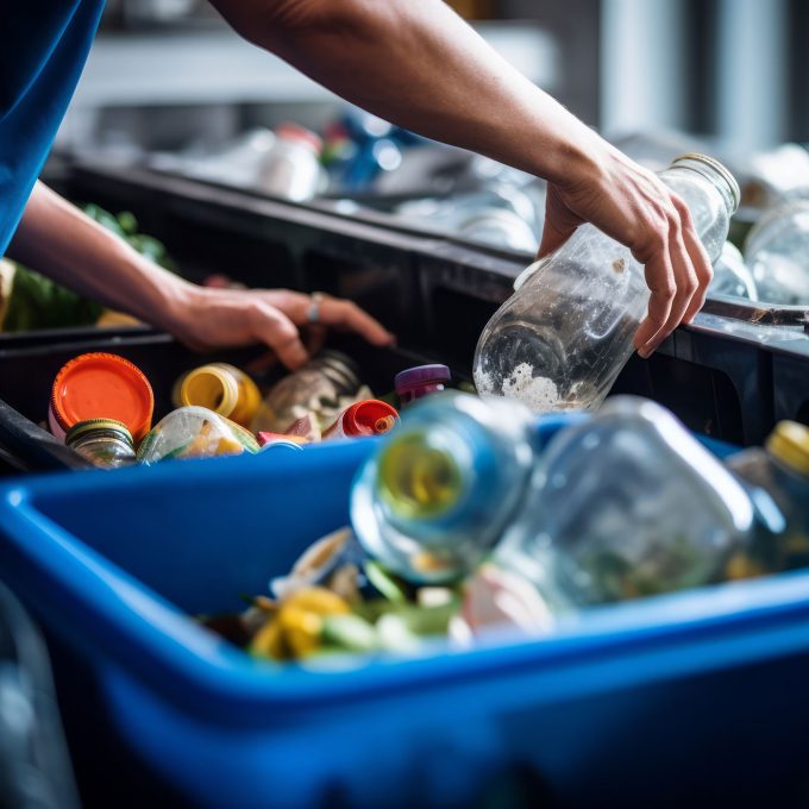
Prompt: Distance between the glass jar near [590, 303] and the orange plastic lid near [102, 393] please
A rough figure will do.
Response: My estimate is 0.4 metres.

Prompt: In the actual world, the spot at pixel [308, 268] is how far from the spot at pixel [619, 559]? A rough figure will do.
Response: I'd say 1.1 metres.

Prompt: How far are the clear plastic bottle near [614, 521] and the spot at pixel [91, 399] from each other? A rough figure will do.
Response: About 0.7 metres apart.

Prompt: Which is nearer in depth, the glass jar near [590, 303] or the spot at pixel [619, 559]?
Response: The spot at pixel [619, 559] is in front.

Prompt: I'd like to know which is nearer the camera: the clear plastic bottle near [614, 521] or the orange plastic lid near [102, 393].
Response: The clear plastic bottle is in front.

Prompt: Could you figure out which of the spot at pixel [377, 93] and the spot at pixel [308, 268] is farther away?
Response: The spot at pixel [308, 268].

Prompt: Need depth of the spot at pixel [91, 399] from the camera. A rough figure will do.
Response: Roughly 1.9 metres from the viewpoint.

